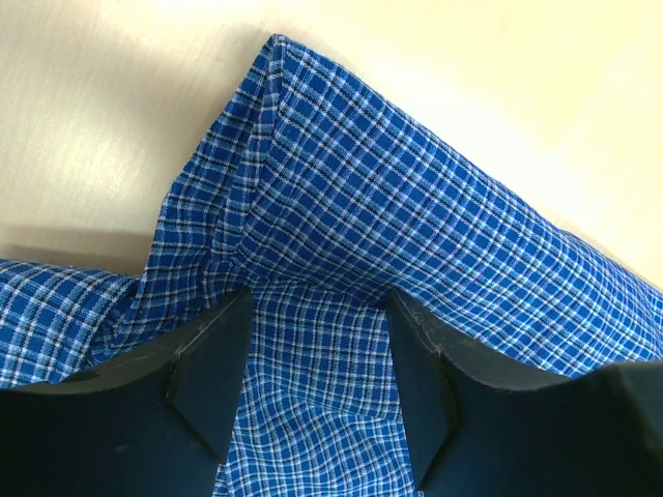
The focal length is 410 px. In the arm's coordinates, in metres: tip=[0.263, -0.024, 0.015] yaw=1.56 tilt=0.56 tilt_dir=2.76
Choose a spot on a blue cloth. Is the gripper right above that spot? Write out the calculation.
Blue cloth: at (314, 197)
Going straight down, the gripper lands at: (317, 294)
Error right in the image ≈ -0.001 m
Error up in the image ≈ 0.039 m
Image right, in the arm's axes = (cos(yaw), sin(yaw)) = (cos(1.56), sin(1.56)) = (0.011, 1.000)
Image up, in the arm's axes = (-sin(yaw), cos(yaw)) = (-1.000, 0.011)
Move = error right · image right + error up · image up = -0.001 · (0.011, 1.000) + 0.039 · (-1.000, 0.011) = (-0.039, -0.001) m
Goal = tip + move = (0.263, -0.024) + (-0.039, -0.001) = (0.224, -0.025) m
Distance to move = √((-0.039)² + (-0.001)²) = 0.039 m
Lined up (within 0.02 m)? 0.039 ≥ 0.02, so no
